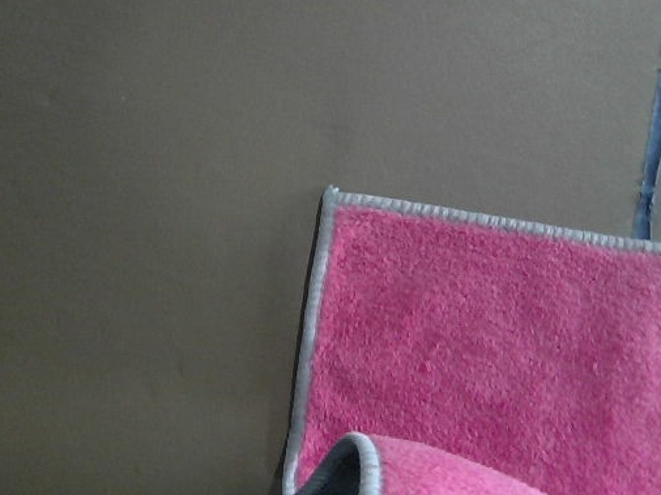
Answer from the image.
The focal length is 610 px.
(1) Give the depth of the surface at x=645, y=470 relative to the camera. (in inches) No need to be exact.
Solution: 10
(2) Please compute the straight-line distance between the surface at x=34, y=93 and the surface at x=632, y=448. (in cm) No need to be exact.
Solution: 29
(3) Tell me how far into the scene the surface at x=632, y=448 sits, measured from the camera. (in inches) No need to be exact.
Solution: 10
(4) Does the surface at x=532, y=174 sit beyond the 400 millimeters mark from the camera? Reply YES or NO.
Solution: NO
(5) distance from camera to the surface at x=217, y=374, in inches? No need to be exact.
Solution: 9
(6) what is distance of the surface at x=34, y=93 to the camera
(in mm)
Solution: 248
